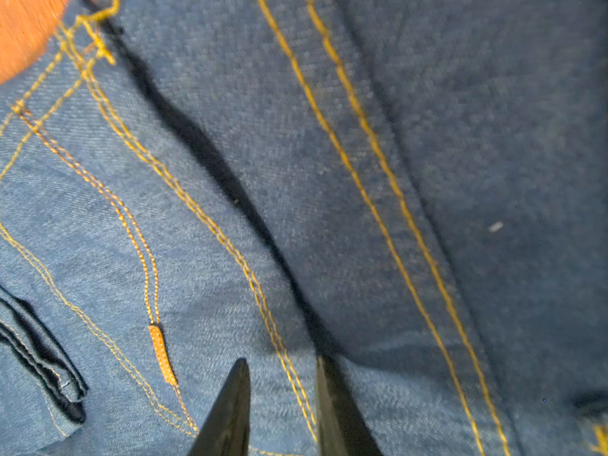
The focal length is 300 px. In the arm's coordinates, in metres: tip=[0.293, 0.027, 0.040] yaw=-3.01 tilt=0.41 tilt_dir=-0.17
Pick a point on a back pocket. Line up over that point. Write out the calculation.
Back pocket: at (83, 222)
Where the gripper would land: (292, 349)
Gap right in the picture ≈ -0.092 m
Gap up in the picture ≈ 0.031 m
Picture right, in the arm's axes = (cos(yaw), sin(yaw)) = (cos(-3.01), sin(-3.01)) = (-0.991, -0.131)
Picture up, in the arm's axes = (-sin(yaw), cos(yaw)) = (0.131, -0.991)
Move = gap right * picture right + gap up * picture up = -0.092 * (-0.991, -0.131) + 0.031 * (0.131, -0.991) = (0.095, -0.019) m
Goal = tip + move = (0.293, 0.027) + (0.095, -0.019) = (0.388, 0.008) m
Length of the move = sqrt(0.095^2 + (-0.019)^2) = 0.097 m
Lined up before moving (within 0.02 m)? 0.097 >= 0.02, so no
